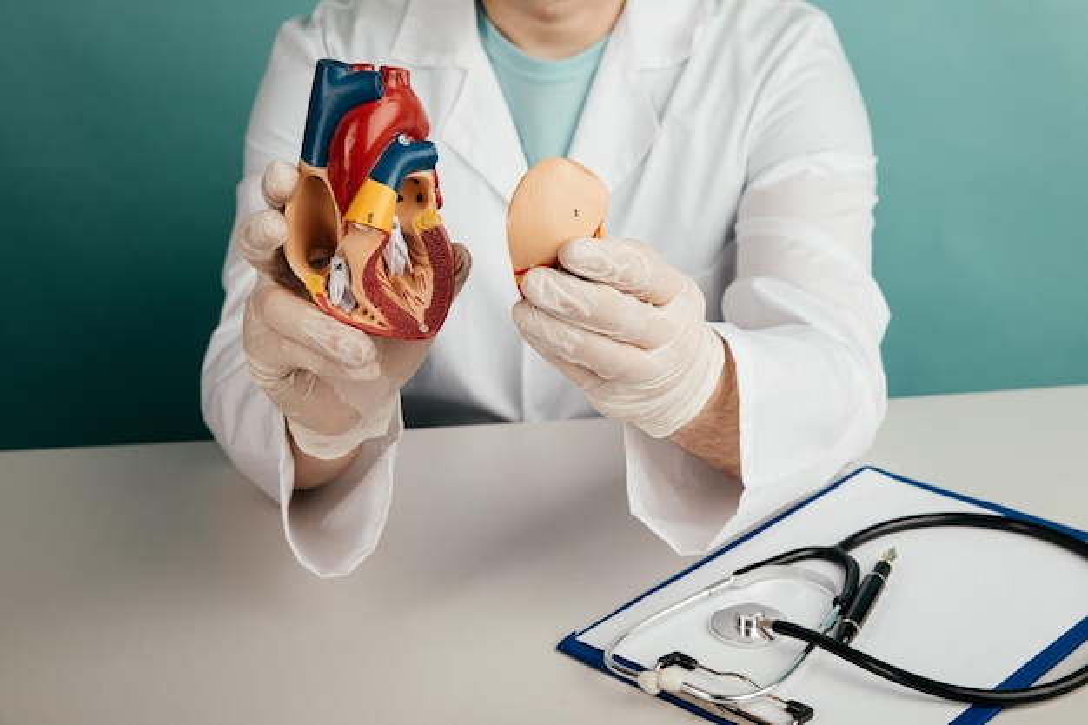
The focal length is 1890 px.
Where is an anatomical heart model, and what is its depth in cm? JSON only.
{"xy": [371, 206], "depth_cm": 106.8}
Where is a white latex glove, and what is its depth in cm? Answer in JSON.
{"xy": [315, 343], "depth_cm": 111.2}
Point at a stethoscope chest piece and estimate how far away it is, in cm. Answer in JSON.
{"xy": [744, 625], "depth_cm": 108.2}
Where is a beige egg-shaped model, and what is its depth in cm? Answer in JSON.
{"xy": [553, 212], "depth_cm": 106.1}
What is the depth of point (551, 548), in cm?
122.3
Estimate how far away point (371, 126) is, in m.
1.080
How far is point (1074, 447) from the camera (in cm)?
135.9
